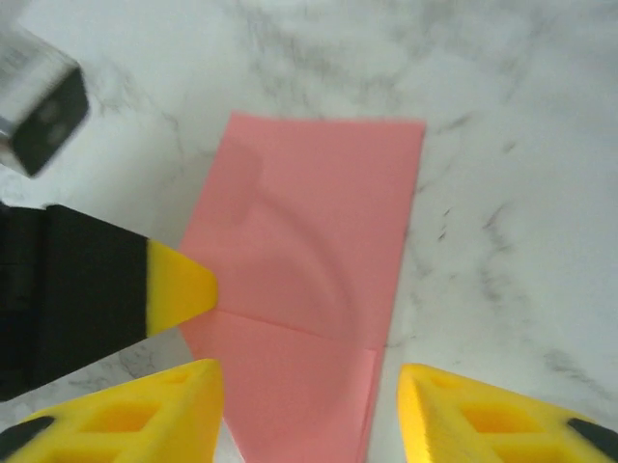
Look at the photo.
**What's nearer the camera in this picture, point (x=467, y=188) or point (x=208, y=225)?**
point (x=467, y=188)

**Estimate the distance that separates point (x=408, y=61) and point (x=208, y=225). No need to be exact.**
0.13 meters

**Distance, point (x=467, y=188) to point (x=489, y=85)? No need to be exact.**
0.05 meters

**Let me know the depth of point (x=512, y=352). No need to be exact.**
0.13 meters

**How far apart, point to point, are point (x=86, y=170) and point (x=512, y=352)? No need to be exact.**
0.26 meters

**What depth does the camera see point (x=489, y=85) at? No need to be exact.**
0.16 meters

